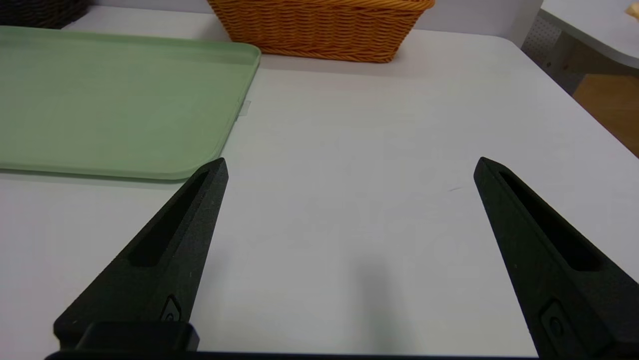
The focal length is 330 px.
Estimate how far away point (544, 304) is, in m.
0.077
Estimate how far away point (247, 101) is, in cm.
35.6
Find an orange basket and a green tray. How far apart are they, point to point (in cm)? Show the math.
Orange basket: pixel (353, 30), depth ≈ 40.9 cm
Green tray: pixel (121, 104), depth ≈ 33.3 cm
Difference in the image plane ≈ 27.2 cm
Depth difference = 40.9 − 33.3 = 7.6 cm
Straight-line distance = √(difference in the image plane² + depth difference²) = √(27.2² + 7.6²) = 28.2 cm
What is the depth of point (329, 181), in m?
0.271
